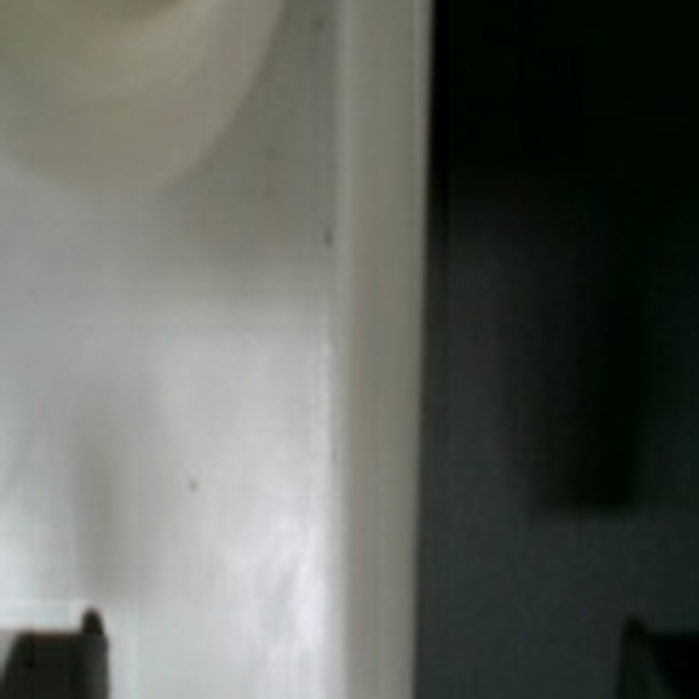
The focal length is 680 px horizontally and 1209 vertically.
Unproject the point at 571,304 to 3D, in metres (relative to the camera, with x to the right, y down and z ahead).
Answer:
(0.031, -0.004, 0.096)

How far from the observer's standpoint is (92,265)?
0.090 m

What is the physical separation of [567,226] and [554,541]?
0.028 metres

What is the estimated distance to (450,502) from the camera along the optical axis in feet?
0.335

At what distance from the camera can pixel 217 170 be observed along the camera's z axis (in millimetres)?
88

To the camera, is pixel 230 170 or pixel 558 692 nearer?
pixel 230 170

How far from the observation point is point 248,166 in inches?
3.46

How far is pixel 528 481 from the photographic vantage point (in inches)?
4.02

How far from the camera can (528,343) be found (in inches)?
3.81

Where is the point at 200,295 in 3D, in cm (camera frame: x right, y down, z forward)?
(-2.0, -0.4, 9.2)

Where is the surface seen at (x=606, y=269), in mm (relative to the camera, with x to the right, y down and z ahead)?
(35, -6, 95)

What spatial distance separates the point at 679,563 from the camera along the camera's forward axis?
106mm

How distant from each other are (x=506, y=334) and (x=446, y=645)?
0.100ft

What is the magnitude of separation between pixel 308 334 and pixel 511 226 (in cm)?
2.9

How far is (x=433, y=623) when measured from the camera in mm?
107

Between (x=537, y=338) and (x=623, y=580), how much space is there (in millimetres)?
28

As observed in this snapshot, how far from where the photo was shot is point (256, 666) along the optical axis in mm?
106

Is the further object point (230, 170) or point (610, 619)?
point (610, 619)
